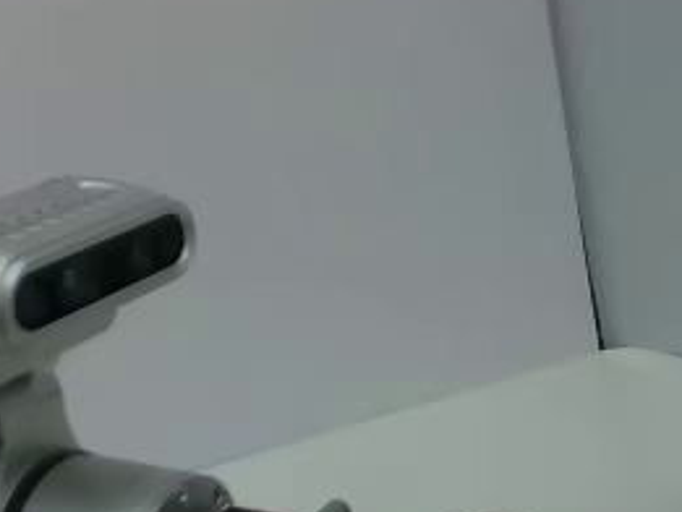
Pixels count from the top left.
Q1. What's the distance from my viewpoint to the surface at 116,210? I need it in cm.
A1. ~46.0 centimeters

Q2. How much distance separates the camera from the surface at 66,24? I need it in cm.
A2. ~86.7 centimeters

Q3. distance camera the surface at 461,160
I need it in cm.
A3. ~96.8 centimeters

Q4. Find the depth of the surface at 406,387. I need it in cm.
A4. ~97.0 centimeters

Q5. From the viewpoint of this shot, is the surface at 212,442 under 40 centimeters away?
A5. No

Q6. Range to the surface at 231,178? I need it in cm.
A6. ~91.2 centimeters

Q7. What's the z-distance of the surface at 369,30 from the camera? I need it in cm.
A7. ~93.5 centimeters

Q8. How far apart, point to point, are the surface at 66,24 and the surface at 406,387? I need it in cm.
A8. ~29.3 centimeters

